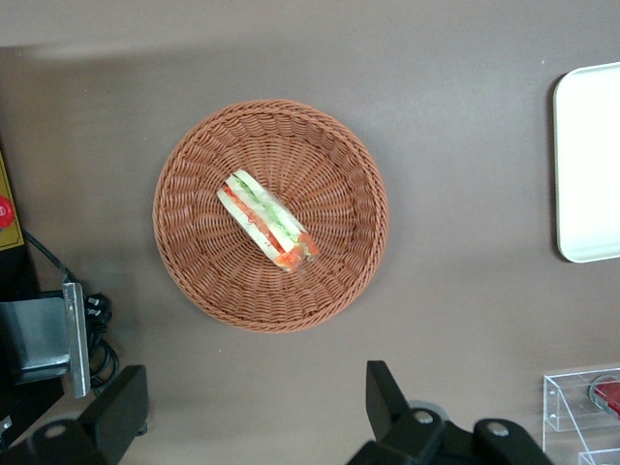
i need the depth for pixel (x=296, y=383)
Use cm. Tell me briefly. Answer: 56.9 centimetres from the camera.
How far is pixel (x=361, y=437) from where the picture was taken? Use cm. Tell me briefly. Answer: Close to 58.8 centimetres.
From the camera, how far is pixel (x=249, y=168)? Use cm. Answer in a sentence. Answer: I'd say 49.3 centimetres.
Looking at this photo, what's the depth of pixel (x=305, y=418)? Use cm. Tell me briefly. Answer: Looks like 58.0 centimetres.
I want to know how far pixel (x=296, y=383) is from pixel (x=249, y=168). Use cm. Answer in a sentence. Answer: They're about 32.6 centimetres apart.
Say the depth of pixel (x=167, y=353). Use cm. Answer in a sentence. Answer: It's roughly 55.6 centimetres from the lens.
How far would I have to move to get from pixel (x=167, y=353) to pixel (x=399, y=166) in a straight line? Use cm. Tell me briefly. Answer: Best guess: 43.2 centimetres.
